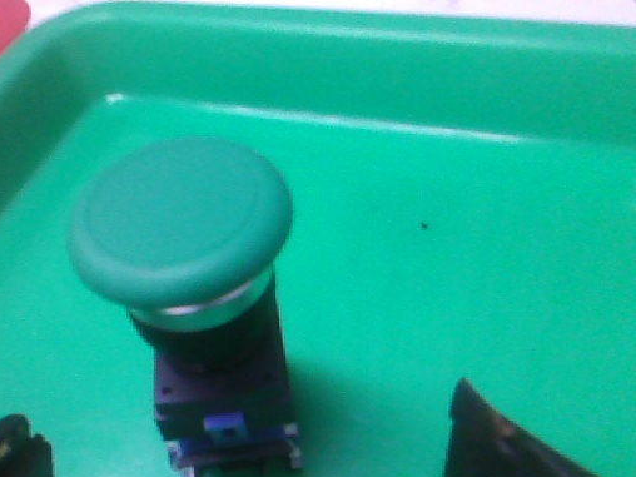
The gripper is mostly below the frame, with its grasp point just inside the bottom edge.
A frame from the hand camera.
Q1. Horizontal alignment with the green cap requires moving which way, left or right?
A1. Left

Q2. Please find the distance between the green tray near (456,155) and the gripper's fingertips.
A2. 0.142 metres

Q3. Camera frame question: should the TCP go up or down to point at the green cap?
A3. Up

